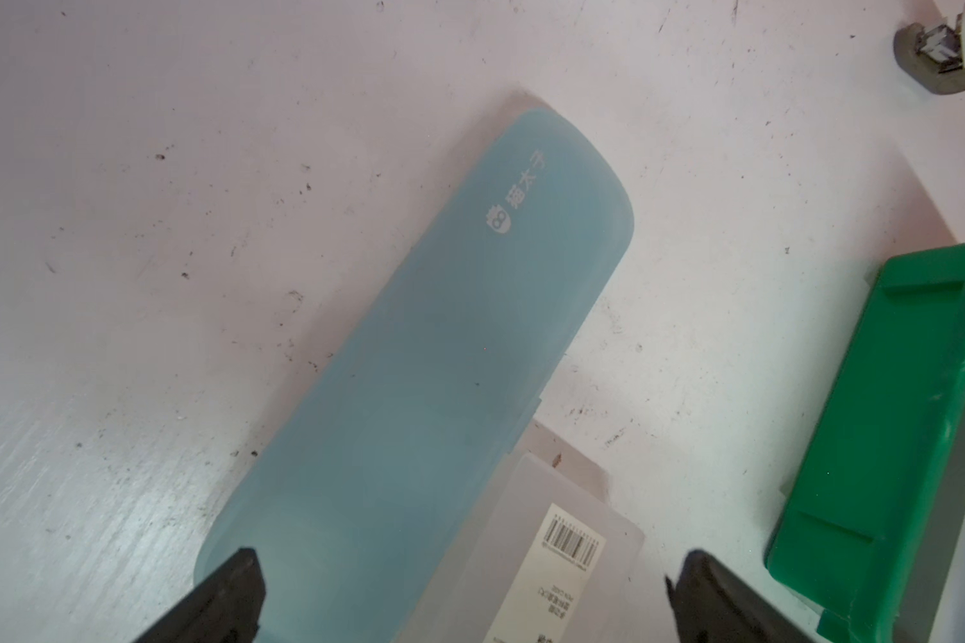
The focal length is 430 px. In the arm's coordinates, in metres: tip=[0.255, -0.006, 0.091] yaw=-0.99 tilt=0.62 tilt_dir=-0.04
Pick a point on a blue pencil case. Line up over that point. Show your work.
Blue pencil case: pixel (402, 384)
Where the gripper would land: (398, 485)
Error right in the image ≈ 0.002 m
Error up in the image ≈ 0.034 m
Image right, in the arm's axes = (cos(yaw), sin(yaw)) = (cos(-0.99), sin(-0.99)) = (0.549, -0.836)
Image up, in the arm's axes = (-sin(yaw), cos(yaw)) = (0.836, 0.549)
Move = error right × image right + error up × image up = 0.002 × (0.549, -0.836) + 0.034 × (0.836, 0.549) = (0.030, 0.017) m
New position = tip + move = (0.255, -0.006) + (0.030, 0.017) = (0.285, 0.011) m
Length of the move = √(0.030² + 0.017²) = 0.034 m
Lined up to begin with (within 0.02 m)? 0.034 ≥ 0.02, so no
